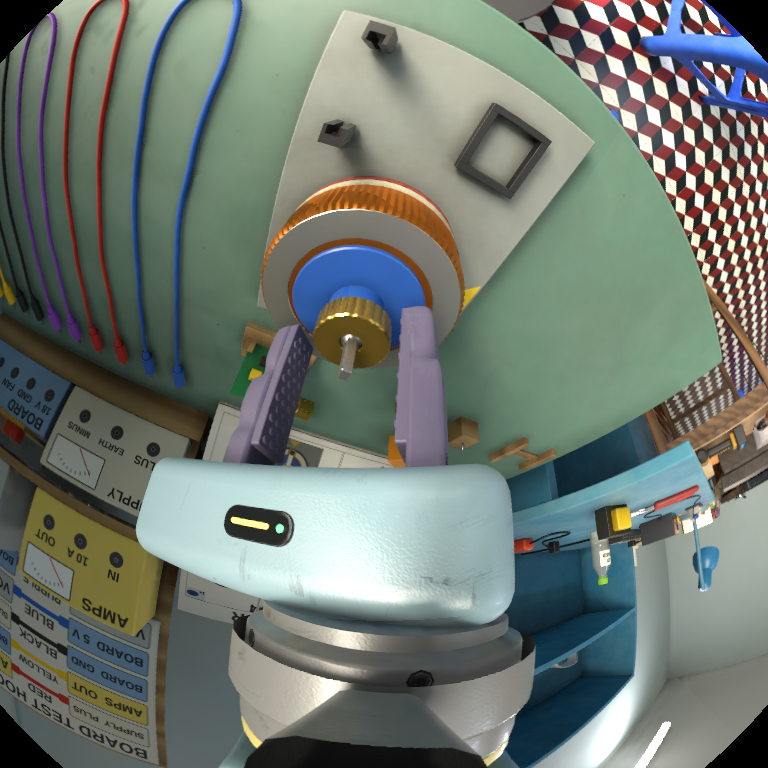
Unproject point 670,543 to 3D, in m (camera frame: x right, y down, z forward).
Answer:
(3.269, 1.820, 1.962)

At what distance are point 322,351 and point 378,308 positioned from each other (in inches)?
1.12

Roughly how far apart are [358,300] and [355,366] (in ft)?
0.10

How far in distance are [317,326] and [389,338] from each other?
0.088 ft

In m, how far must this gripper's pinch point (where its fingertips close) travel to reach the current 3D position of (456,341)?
0.11

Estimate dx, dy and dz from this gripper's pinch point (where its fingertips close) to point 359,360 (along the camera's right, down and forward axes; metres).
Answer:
(-0.018, 0.014, 0.004)

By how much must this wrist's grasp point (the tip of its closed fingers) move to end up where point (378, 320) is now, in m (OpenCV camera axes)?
(-0.010, 0.001, -0.011)

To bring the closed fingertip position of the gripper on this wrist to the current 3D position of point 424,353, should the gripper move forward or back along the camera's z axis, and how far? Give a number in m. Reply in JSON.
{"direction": "back", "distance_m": 0.021}

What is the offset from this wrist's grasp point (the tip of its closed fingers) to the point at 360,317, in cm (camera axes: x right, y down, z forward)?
(-1.6, 0.1, -1.4)

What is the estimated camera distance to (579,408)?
0.883 ft

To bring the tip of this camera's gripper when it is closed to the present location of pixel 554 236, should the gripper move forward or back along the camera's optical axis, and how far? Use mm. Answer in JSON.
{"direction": "forward", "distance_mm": 21}

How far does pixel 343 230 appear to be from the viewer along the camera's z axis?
0.327ft

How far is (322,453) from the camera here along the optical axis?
34.9 cm

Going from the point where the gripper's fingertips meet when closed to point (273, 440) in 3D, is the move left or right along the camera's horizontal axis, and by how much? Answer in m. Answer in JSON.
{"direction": "left", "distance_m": 0.045}

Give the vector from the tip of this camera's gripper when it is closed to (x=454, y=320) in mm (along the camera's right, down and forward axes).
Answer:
(24, -5, 14)

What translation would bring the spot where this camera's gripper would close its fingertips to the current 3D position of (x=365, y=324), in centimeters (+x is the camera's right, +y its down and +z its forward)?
(-1.4, 0.3, -1.2)

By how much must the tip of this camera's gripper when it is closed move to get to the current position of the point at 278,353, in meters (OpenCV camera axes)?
(-0.048, 0.012, -0.005)

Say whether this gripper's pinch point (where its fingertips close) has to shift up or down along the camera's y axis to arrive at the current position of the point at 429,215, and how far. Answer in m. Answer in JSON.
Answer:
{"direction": "up", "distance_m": 0.044}

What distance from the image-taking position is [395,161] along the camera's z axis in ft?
0.36

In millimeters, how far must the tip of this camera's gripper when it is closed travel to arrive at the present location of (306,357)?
43
